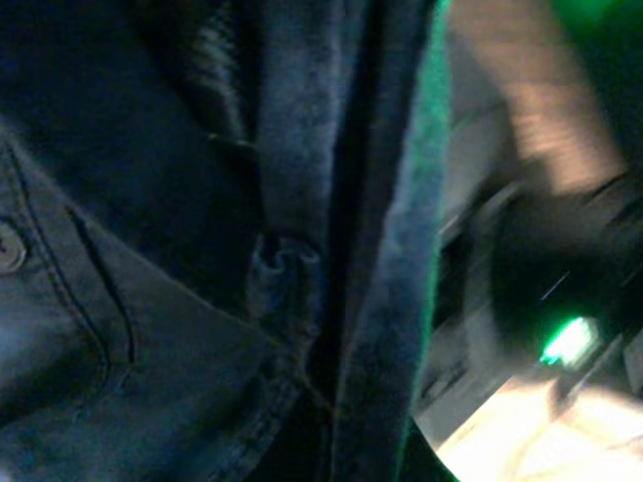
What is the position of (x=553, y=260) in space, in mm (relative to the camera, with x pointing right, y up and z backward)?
(59, -5, -106)

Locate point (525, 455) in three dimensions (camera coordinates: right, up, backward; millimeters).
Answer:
(136, -144, -280)

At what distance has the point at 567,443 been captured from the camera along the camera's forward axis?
291 mm

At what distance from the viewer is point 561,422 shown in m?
0.289

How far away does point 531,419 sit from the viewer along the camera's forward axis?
28.1 centimetres

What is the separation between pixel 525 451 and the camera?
28.0 cm

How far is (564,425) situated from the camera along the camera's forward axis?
0.290 meters

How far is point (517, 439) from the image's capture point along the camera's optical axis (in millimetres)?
278

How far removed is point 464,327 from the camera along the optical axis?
0.119 m

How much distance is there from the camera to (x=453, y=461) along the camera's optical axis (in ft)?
0.862

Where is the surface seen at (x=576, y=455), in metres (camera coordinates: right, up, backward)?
(0.181, -0.152, -0.294)

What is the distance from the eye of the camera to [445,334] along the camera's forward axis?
0.124 meters
